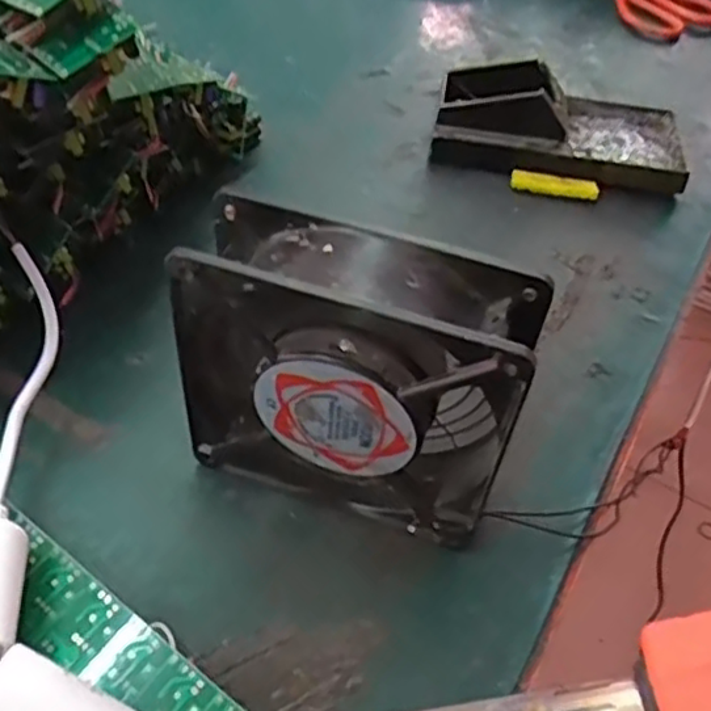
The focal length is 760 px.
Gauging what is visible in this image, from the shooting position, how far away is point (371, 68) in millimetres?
563

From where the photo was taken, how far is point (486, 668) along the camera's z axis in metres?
0.282

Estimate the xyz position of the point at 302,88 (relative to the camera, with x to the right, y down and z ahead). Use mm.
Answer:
(-38, -191, 542)

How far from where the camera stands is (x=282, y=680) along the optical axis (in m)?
0.269

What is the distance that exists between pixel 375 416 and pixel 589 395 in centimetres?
15.4

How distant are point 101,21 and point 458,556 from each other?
0.255m

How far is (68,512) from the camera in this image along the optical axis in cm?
30.8

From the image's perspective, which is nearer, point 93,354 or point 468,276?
point 468,276

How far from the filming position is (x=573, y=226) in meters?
0.451

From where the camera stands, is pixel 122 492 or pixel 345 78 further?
pixel 345 78

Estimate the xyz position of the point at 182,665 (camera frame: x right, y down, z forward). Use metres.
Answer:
(-0.057, 0.102, 0.251)

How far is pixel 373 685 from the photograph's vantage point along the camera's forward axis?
27.3 centimetres

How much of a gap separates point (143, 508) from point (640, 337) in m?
0.260

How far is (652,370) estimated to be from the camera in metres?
0.379

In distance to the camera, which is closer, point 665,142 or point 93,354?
point 93,354

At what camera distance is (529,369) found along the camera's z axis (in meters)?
0.221

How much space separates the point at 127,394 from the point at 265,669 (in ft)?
0.456

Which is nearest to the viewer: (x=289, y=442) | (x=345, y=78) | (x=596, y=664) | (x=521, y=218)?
(x=289, y=442)

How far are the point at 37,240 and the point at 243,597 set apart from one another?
0.186 m

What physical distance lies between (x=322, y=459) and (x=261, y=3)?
18.65 inches

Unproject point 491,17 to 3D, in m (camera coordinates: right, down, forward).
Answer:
(0.115, -0.286, 0.643)

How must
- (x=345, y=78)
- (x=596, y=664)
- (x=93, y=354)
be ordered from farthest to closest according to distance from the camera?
(x=596, y=664)
(x=345, y=78)
(x=93, y=354)

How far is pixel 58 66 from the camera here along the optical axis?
11.36 inches
